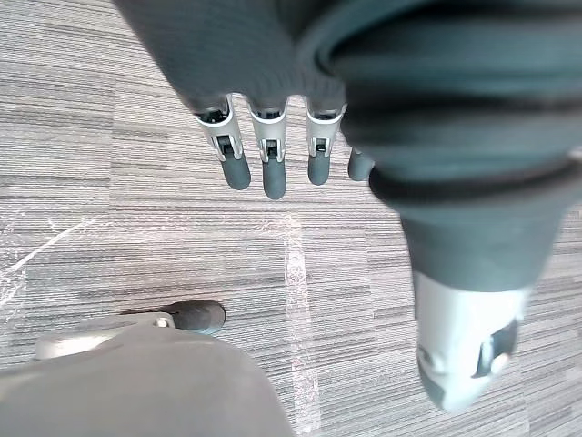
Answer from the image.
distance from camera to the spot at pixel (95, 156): 493 millimetres
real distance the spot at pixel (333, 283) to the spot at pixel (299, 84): 552 millimetres
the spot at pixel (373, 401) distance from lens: 591 millimetres
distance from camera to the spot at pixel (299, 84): 77 millimetres
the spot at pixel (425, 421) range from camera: 622 millimetres
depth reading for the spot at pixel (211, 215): 537 millimetres
